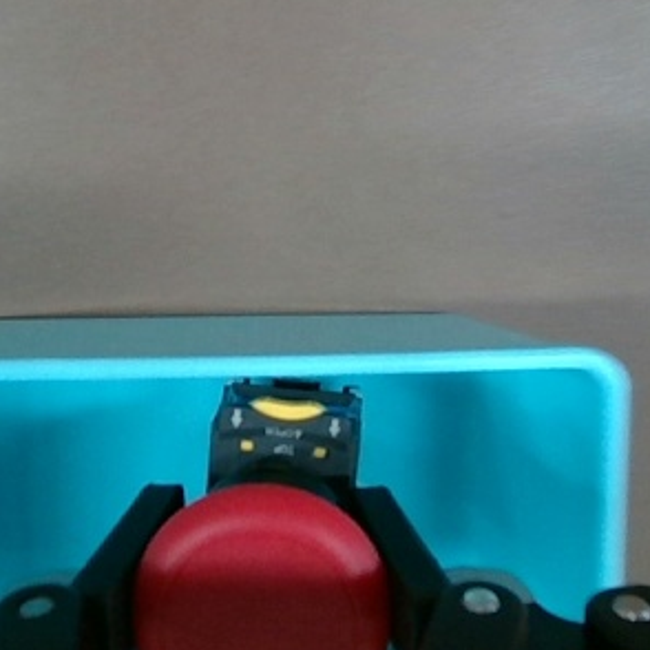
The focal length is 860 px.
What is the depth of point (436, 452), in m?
0.210
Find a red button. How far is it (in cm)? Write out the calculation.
Position in the image: (264, 620)
Opposite edges: (135, 605), (390, 605)
Size in pixels = 390 - 135 = 255 px
Actual size ≈ 3.6 cm
Depth = focal length × actual size / size in pixels = 860 × 3.6 / 255 = 12.1 cm
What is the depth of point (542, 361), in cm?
14.2
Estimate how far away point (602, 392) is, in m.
0.147
